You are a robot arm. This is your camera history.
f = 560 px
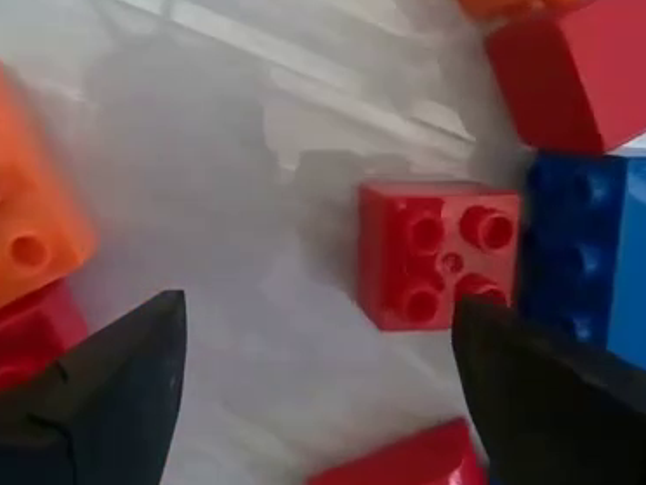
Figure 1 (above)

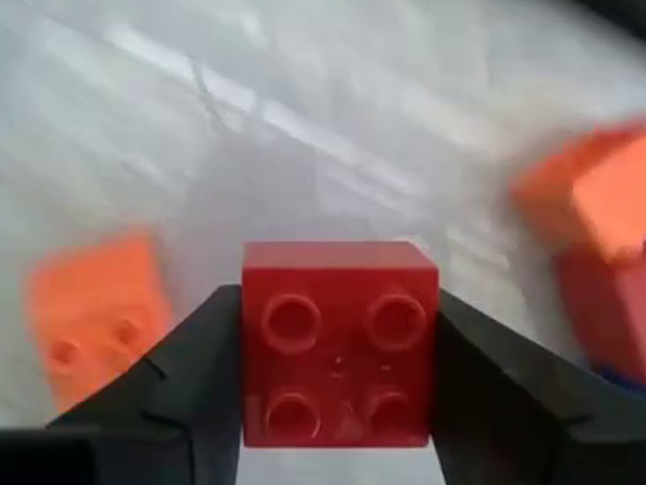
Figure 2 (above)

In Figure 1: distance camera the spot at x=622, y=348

13.0 cm

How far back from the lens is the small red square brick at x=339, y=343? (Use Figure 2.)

8.9 cm

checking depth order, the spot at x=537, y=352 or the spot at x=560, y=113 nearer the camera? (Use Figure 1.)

the spot at x=537, y=352

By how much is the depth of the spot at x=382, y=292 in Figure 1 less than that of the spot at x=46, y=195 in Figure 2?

2.3 cm

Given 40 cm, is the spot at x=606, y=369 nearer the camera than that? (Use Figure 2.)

yes

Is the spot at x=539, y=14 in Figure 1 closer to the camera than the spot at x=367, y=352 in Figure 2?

no

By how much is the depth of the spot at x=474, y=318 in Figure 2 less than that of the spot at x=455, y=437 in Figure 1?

6.5 cm

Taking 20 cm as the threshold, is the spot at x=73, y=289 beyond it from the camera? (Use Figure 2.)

no

